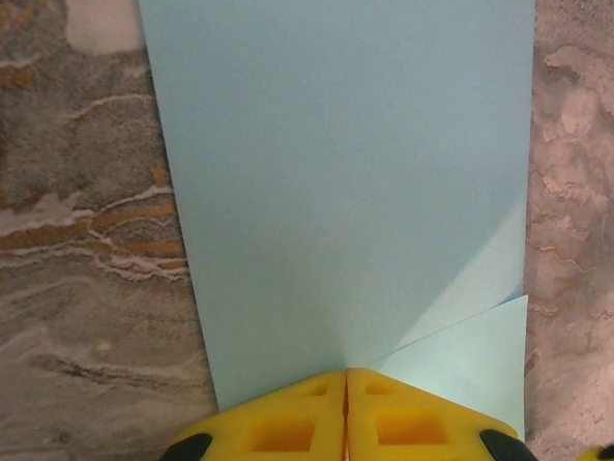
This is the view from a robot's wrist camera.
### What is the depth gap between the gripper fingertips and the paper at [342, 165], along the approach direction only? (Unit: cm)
1.3cm

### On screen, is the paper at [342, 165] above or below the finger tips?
above

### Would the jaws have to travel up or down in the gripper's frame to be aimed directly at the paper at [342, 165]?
up

